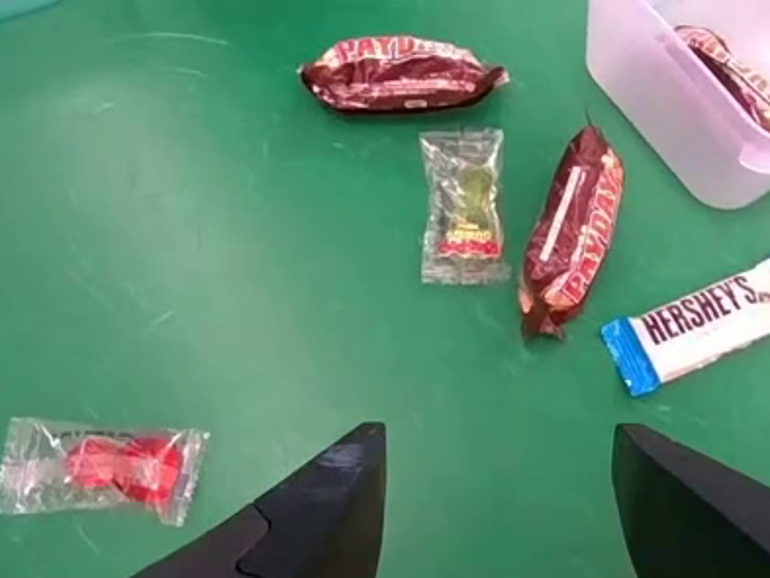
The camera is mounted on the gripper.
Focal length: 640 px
| the dark brown candy bar at x=383, y=75 forward separation from the jaw tips along the gripper's pointing direction | 215 mm |
| the dark brown candy bar at x=383, y=75 offset from gripper (L/R) | left 44 mm |
